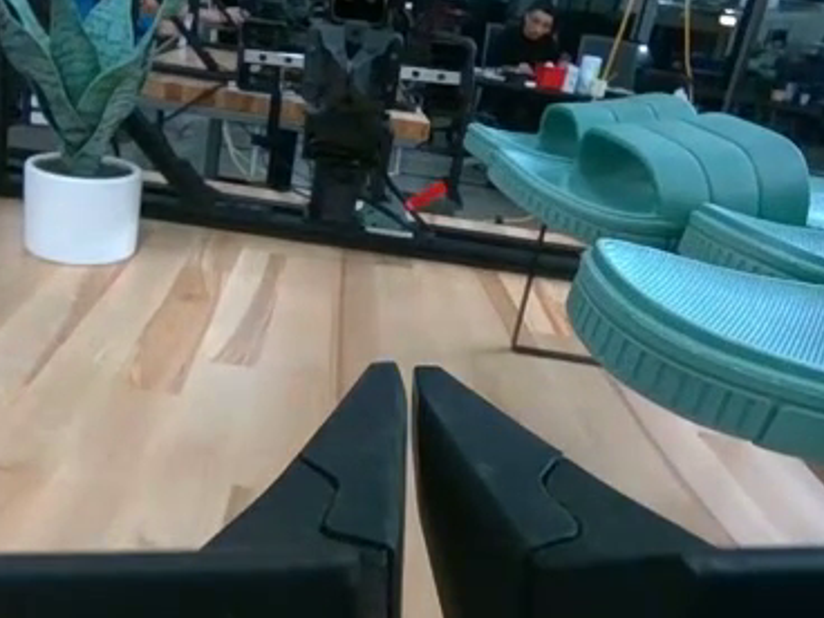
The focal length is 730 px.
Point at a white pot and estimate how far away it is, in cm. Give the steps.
Position in the image: (81, 209)
Edge pixels: (23, 204), (137, 215)
Apparent size = √((137 - 23)² + (215 - 204)²) = 115 px
Actual size ≈ 9.2 cm
Depth = focal length × actual size / apparent size = 730 × 9.2 / 115 = 58.4 cm
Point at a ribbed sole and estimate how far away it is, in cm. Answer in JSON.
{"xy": [784, 422], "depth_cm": 18.4}
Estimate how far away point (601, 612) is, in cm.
4.5
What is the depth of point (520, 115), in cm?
448.1
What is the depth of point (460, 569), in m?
0.078
